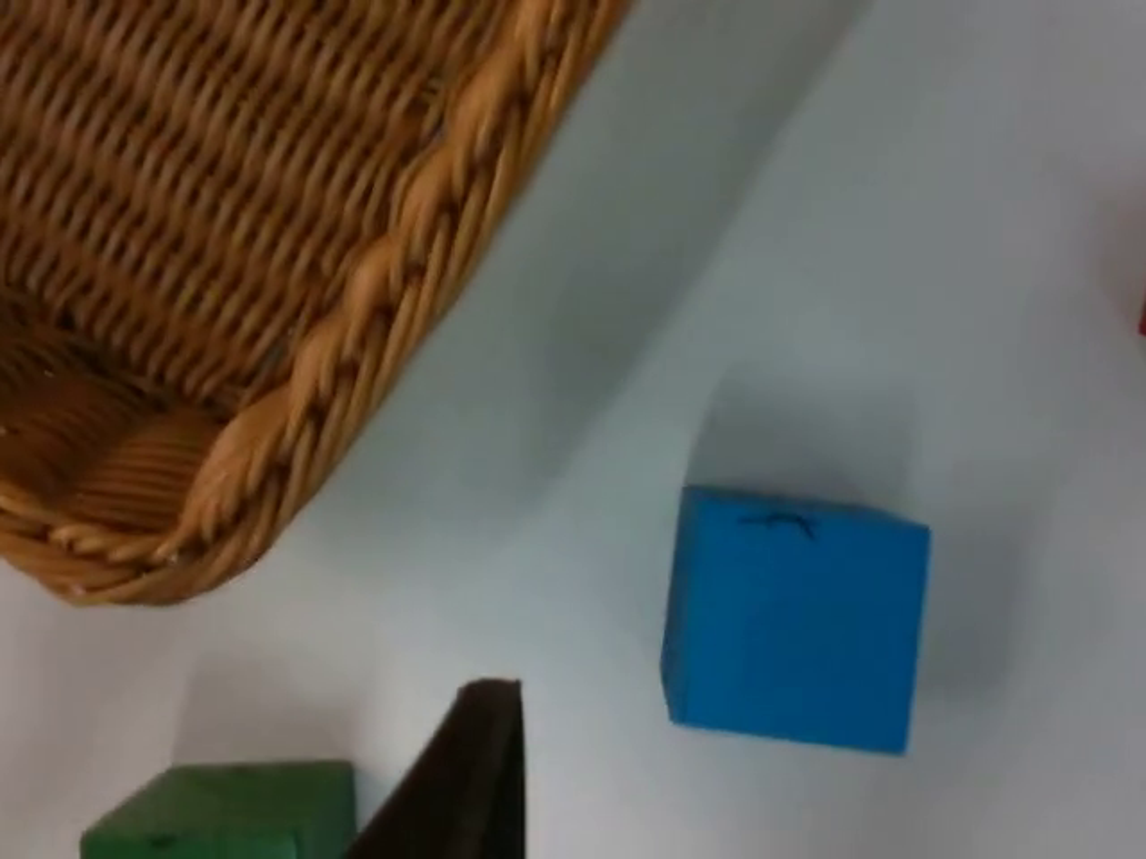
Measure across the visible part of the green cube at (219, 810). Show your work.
Actual span ≈ 5.5 cm
Edge pixels: (117, 810), (353, 810)
Span in the image = 353 − 117 = 236 px
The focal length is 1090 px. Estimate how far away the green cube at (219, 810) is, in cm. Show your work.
Depth = focal length × actual span ÷ span in the image = 1090 × 5.5 ÷ 236 = 25.4 cm
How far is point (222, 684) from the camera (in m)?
0.285
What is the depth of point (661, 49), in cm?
27.9
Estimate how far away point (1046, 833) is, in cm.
27.9
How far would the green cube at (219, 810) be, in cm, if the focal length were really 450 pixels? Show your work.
Depth = focal length × actual span ÷ span in the image = 450 × 5.5 ÷ 236 = 10.5 cm
